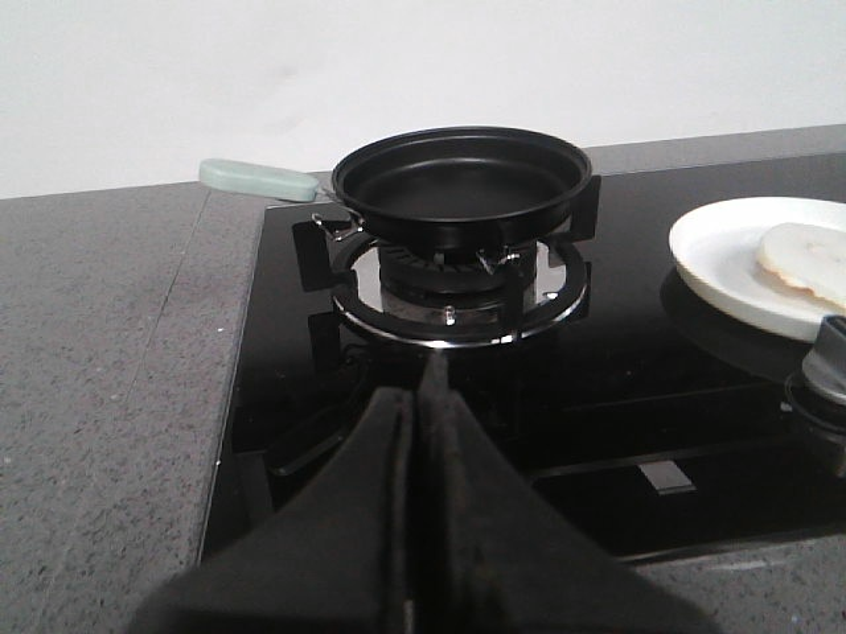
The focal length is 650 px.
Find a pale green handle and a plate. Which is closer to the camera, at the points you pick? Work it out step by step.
Pale green handle: pixel (235, 177), depth ~ 34.5 cm
Plate: pixel (715, 238), depth ~ 48.3 cm
Depths: 34.5 < 48.3
Answer: pale green handle
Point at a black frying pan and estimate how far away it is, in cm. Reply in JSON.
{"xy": [447, 188], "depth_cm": 47.2}
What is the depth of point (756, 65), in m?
0.71
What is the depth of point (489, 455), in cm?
9.2
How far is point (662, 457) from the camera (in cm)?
30.8
